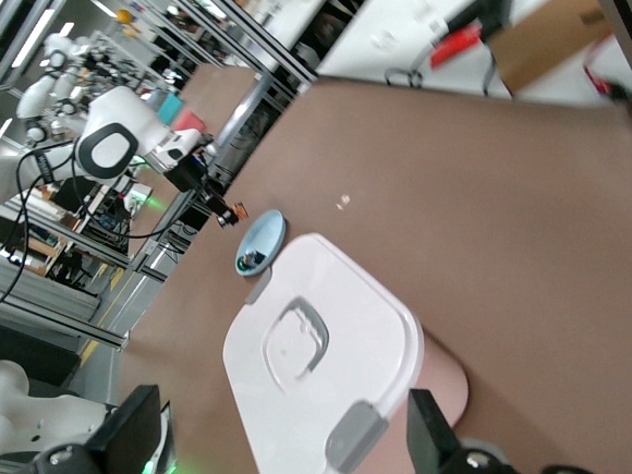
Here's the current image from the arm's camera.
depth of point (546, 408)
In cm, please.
roughly 41.4 centimetres
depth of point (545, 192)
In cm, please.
roughly 54.1 centimetres
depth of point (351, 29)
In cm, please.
roughly 139.5 centimetres
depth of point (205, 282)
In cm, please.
roughly 122.7 centimetres
